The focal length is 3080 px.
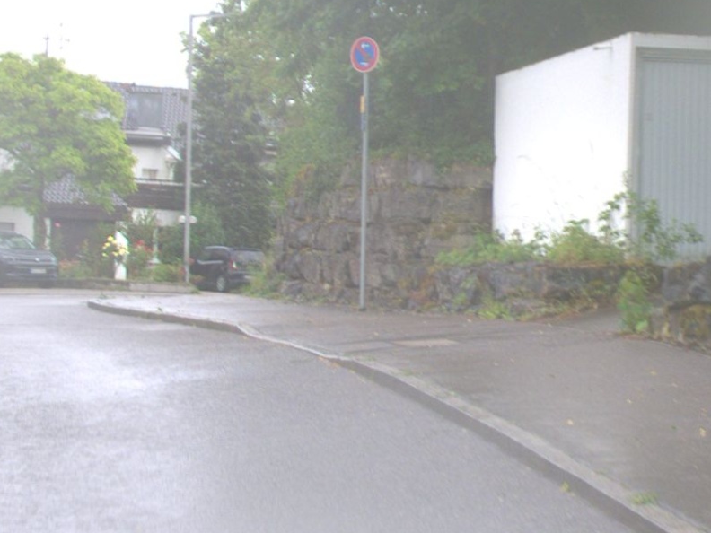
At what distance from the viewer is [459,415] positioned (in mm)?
17471

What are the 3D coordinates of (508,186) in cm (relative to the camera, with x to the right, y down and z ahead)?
(183, -96, 3682)

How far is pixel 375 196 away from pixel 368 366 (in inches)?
740

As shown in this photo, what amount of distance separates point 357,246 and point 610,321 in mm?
16692

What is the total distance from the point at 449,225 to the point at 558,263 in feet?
22.5

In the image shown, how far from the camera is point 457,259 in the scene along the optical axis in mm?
34896

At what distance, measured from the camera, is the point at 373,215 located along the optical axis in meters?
39.8

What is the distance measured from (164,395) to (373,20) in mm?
21911

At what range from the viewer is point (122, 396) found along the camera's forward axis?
62.2 feet

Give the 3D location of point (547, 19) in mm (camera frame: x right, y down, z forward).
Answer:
(2326, -2990, 37288)

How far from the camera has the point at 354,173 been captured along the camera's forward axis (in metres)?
42.8

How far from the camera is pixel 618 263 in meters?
29.4

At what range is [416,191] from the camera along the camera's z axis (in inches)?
1488

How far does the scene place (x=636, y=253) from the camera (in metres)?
29.4

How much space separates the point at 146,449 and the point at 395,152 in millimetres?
23644

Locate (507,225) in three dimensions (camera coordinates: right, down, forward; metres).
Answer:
(1.76, -0.47, 35.64)

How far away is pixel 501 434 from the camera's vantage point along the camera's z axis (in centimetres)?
1638
